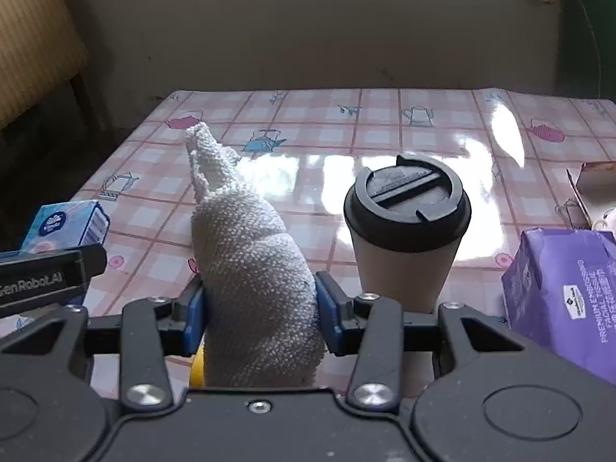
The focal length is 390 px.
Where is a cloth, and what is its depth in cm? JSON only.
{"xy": [262, 332], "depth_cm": 11.0}
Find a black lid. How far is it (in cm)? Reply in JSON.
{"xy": [407, 207], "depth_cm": 23.1}
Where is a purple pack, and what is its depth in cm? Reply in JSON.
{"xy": [572, 296], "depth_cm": 18.5}
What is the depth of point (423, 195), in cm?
23.6
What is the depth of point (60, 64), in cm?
104.5
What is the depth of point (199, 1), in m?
1.14
